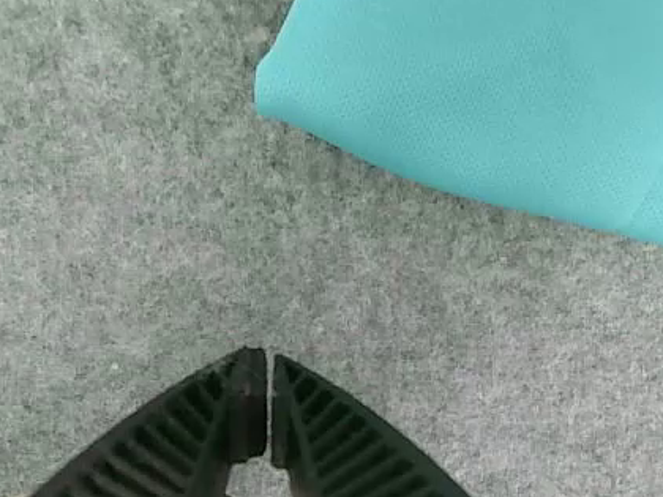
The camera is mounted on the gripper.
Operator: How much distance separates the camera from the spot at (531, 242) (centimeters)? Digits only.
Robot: 24.5
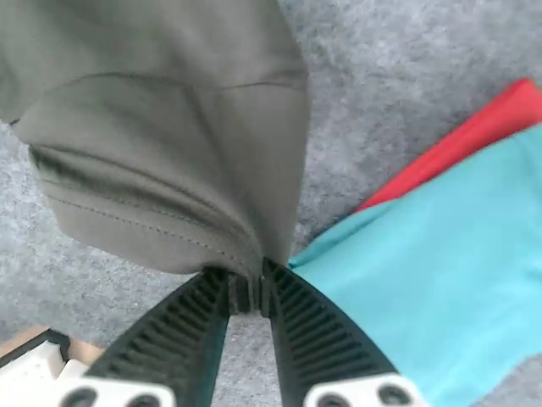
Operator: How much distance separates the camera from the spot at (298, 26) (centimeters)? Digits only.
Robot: 19.6
